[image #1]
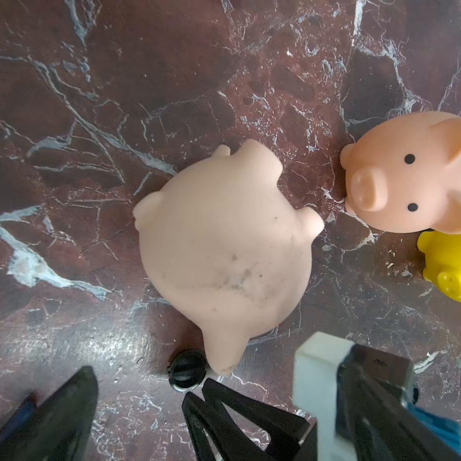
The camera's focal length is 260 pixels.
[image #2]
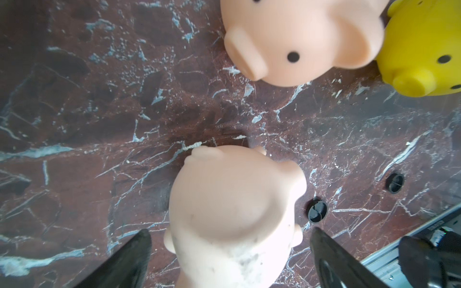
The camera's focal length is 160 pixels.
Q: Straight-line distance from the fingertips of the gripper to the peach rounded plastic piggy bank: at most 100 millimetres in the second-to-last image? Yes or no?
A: no
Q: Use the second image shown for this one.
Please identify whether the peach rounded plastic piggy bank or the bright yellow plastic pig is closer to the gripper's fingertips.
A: peach rounded plastic piggy bank
